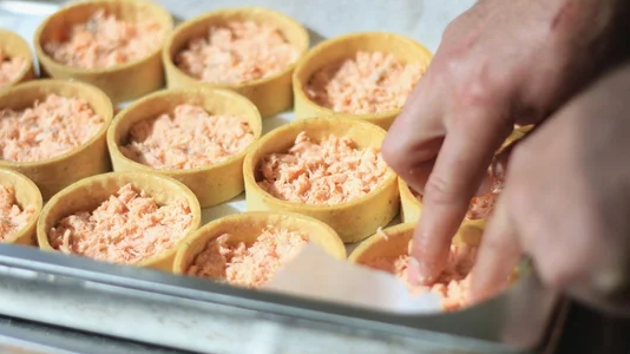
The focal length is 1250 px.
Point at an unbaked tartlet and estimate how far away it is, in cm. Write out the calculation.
Position in the image: (251, 247)
Endpoints: (175, 261), (335, 233)
Apparent size = √((335 − 175)² + (261 − 233)²) = 162 px
True size ≈ 7.8 cm
Distance = focal length × true size / apparent size = 1250 × 7.8 / 162 = 60.2 cm
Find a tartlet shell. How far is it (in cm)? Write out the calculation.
Position in the image: (253, 230)
Endpoints: (181, 244), (332, 228)
Apparent size = √((332 − 181)² + (244 − 228)²) = 152 px
True size ≈ 7.4 cm
Distance = focal length × true size / apparent size = 1250 × 7.4 / 152 = 60.9 cm
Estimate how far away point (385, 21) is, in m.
0.76
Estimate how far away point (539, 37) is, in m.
0.53
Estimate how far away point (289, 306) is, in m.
0.50
